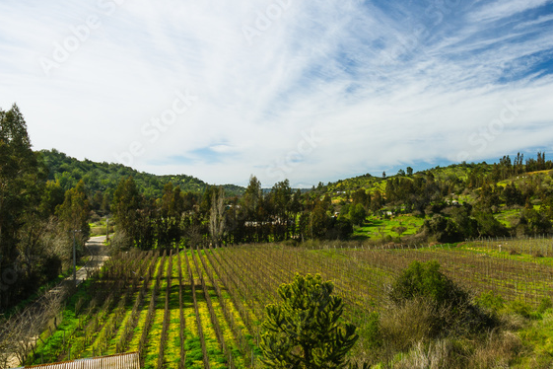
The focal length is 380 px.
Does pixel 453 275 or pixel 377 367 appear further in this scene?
pixel 453 275

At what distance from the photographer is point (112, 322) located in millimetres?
32651

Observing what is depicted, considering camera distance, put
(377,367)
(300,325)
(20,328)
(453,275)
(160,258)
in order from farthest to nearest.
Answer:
1. (160,258)
2. (453,275)
3. (20,328)
4. (377,367)
5. (300,325)

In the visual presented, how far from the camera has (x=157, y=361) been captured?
24761 mm

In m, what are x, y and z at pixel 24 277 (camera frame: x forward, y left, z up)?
(41.44, 22.44, -8.78)

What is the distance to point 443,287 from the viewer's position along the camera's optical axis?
18.8 m

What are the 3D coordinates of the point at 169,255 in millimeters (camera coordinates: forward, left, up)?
(71269, 17128, -12328)

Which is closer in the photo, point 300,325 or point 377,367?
point 300,325

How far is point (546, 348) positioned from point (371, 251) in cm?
4170

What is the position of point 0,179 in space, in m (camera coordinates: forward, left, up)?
(38.90, 22.80, 0.38)

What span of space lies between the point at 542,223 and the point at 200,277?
62.6 meters

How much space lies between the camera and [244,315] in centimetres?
3057

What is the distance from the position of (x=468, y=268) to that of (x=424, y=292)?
24.8 m

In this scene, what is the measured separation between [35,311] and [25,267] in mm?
8268

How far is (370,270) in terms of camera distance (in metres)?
40.1

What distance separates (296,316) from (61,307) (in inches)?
1376

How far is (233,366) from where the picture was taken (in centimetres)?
2209

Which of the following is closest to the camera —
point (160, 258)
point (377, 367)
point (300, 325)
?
point (300, 325)

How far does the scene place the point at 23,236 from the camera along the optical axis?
43.1 metres

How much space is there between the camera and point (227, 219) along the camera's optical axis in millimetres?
83858

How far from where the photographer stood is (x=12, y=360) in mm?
28361

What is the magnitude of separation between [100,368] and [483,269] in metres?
36.0
